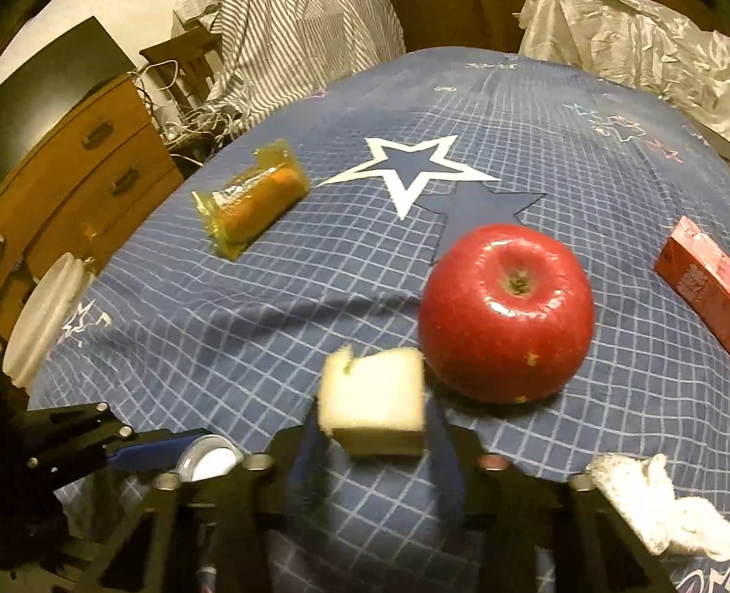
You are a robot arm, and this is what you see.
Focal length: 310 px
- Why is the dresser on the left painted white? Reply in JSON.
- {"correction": "The dresser is not white; it is brown wood."}
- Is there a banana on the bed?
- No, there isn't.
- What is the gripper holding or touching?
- A pale, cream-coloured block is between the gripper's jaws.
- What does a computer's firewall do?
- Filters network traffic
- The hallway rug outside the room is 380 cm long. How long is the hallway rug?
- The hallway rug is 380 cm long.
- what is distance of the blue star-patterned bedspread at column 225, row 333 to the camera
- 7 inches
